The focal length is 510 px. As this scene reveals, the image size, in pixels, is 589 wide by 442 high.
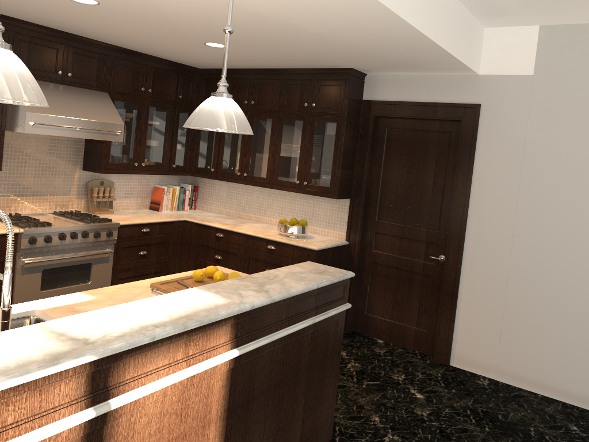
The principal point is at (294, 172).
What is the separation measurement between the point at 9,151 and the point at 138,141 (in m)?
1.20

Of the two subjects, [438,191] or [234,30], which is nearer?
[234,30]

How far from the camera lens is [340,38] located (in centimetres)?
364

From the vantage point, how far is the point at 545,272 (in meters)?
4.13

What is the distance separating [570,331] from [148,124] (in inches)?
171

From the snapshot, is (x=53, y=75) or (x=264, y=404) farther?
(x=53, y=75)

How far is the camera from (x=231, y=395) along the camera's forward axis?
7.05 ft

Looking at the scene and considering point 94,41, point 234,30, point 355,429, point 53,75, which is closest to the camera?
point 355,429

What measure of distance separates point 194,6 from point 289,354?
215 cm

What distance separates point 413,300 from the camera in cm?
483

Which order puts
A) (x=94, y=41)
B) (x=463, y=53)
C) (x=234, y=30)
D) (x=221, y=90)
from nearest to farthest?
(x=221, y=90) → (x=234, y=30) → (x=463, y=53) → (x=94, y=41)

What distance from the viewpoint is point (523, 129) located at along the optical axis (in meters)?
4.25

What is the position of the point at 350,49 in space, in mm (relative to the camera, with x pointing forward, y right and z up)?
(3990, 441, 967)

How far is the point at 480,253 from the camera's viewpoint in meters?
4.42

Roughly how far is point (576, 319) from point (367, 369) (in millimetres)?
1698

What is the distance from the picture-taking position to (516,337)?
4.24 meters

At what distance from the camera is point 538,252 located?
416cm

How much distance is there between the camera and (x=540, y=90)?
4178mm

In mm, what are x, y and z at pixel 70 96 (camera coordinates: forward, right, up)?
(4497, -1984, 673)

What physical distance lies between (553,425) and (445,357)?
105 cm

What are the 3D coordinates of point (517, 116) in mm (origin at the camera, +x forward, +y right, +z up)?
(4273, 1876, 475)

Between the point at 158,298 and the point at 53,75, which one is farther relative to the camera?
the point at 53,75

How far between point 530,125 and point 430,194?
1055mm
